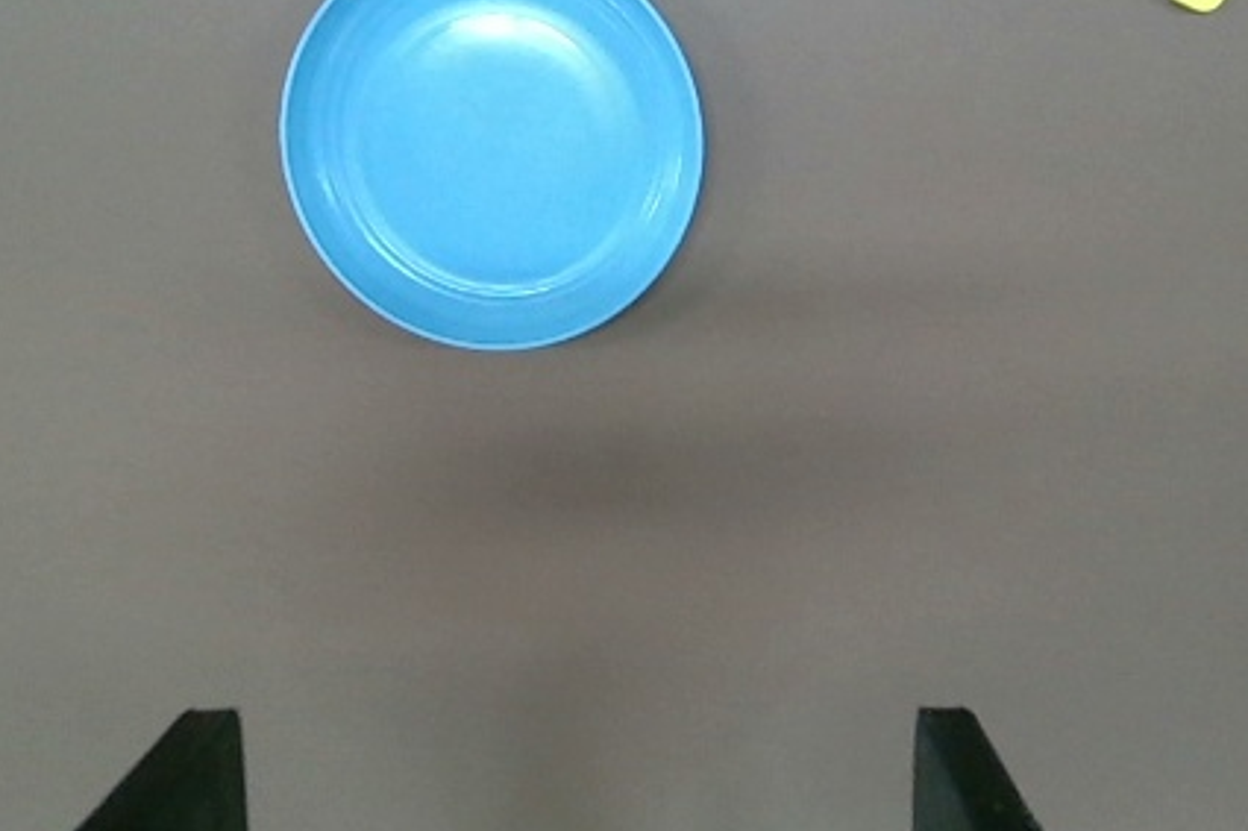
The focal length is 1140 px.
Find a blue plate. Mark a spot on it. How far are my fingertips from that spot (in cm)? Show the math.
Where the fingertips would meet: pixel (583, 733), depth ≈ 16.4 cm
Blue plate: pixel (491, 130), depth ≈ 54.4 cm
Forward = object depth - fingertip depth = 54.4 - 16.4 = 38.0 cm
Right of the fingertips ≈ -6.8 cm
Down from the fingertips ≈ -14.5 cm
Straight-line distance = sqrt(forward^2 + right^2 + down^2) = sqrt(38.0^2 + (-6.8)^2 + (-14.5)^2) = 41.2 cm
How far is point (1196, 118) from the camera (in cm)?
54.6
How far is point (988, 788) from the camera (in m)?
0.126
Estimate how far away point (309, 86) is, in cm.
53.0
